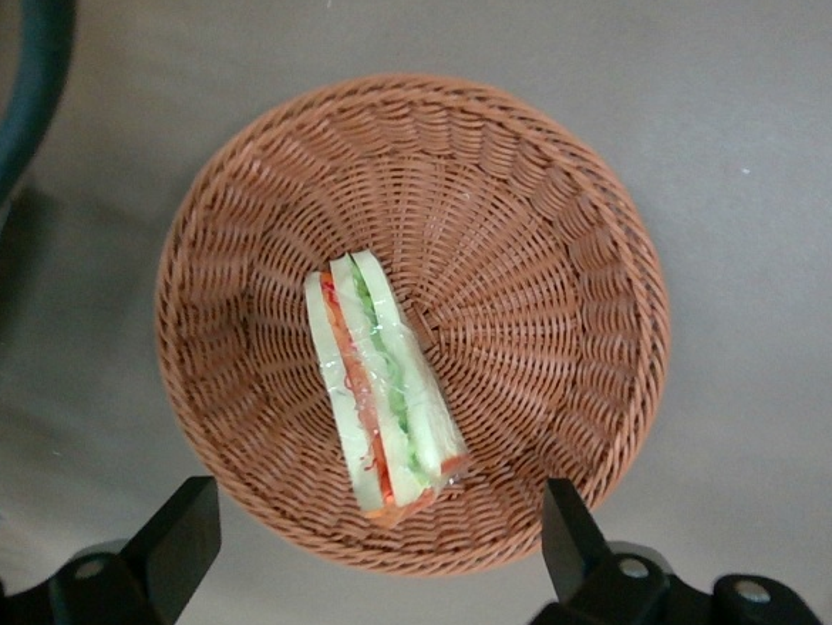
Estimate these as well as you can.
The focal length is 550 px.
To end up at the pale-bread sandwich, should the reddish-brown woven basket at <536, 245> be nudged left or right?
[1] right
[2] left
2
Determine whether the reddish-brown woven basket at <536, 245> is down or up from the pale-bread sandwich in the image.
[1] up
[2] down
1
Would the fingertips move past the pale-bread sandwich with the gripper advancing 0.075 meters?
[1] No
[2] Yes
1
